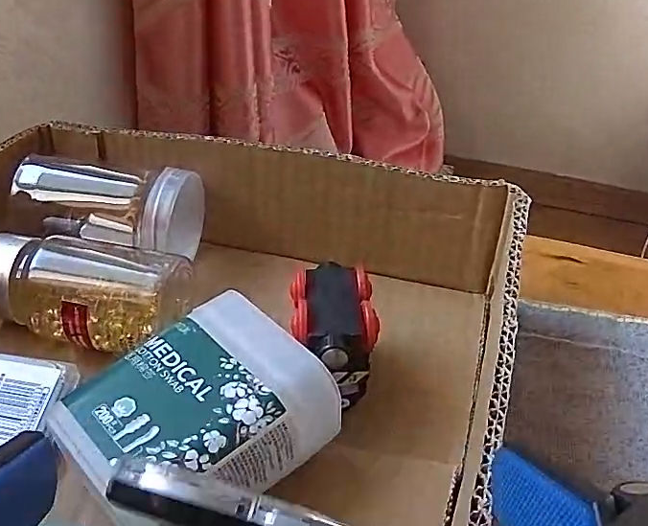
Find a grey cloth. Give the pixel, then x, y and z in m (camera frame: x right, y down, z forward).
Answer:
[617, 379], at (0.141, 0.055, 0.318)

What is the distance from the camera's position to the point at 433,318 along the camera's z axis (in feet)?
1.095

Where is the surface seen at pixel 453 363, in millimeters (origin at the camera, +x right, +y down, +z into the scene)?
(58, 44, 310)

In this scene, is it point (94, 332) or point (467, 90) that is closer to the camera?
point (94, 332)

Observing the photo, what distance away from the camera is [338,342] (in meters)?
0.251

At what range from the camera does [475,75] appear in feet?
4.438

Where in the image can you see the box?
[301, 169]

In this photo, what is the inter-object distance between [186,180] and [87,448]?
0.509 feet

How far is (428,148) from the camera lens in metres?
1.231

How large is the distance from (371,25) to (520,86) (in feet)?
1.407

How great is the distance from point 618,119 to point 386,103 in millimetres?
532

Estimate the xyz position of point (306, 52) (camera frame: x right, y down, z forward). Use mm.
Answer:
(-24, -309, 1017)

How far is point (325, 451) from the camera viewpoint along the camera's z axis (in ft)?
0.872

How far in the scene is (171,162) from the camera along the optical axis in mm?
353

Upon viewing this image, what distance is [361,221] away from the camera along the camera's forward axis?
34.4 cm

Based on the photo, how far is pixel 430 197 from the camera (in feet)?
1.075

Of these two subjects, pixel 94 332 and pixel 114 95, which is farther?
pixel 114 95

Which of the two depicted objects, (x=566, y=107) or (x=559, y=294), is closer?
(x=559, y=294)

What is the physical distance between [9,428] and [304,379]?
4.60 inches
